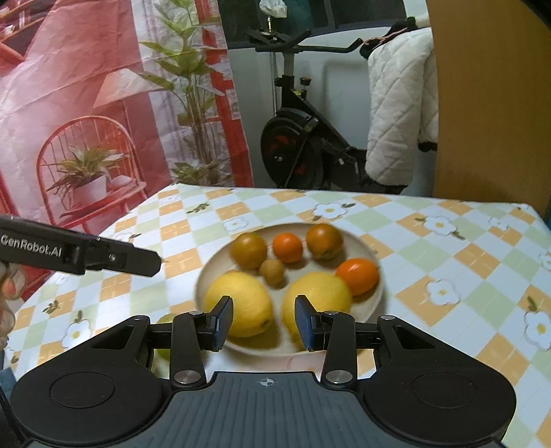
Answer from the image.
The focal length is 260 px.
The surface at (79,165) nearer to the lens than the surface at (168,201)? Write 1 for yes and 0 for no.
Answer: 0
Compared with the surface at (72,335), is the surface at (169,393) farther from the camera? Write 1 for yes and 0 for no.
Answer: 0
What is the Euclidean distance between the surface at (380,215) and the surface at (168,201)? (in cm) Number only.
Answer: 45.8
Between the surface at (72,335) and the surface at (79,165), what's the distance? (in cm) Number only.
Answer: 76.2
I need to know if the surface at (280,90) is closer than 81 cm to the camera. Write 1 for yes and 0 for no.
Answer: 0
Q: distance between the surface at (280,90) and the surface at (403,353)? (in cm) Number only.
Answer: 167.9
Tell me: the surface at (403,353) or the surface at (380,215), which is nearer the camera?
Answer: surface at (403,353)
